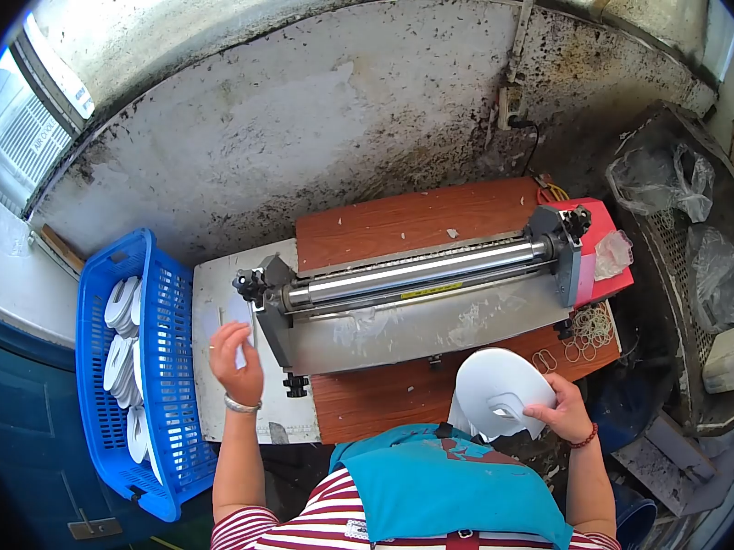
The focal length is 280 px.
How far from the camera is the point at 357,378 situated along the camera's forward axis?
24.48 inches

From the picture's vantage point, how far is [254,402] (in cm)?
35.8

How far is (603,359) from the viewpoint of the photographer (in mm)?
520

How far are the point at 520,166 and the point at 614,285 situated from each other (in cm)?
61.4

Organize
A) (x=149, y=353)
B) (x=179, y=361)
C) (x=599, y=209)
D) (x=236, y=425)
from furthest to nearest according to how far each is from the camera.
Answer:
(x=179, y=361) > (x=149, y=353) > (x=599, y=209) > (x=236, y=425)

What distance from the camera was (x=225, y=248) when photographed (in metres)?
1.012

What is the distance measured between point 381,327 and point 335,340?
8.0 centimetres

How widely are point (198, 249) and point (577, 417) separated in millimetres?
1230

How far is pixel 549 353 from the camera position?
560mm

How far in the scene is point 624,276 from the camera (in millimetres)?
410

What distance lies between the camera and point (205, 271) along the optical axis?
2.569 feet

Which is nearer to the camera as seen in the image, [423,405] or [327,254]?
[423,405]

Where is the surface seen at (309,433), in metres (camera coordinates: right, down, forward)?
(-0.142, 0.380, 0.590)

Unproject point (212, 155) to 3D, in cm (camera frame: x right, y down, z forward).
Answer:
(-40.2, -30.5, 60.1)

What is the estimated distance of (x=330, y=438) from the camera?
57.7cm

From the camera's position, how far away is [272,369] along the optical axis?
649mm

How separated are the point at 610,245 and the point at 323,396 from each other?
2.280 feet

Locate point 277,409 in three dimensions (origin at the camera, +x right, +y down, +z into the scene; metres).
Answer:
(-0.226, 0.335, 0.619)

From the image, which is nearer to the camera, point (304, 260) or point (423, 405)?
point (423, 405)

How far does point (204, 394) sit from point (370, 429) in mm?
477

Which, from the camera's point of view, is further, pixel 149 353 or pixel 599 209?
pixel 149 353

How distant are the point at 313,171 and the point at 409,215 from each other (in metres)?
0.301

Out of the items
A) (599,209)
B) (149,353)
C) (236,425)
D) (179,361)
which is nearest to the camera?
(236,425)
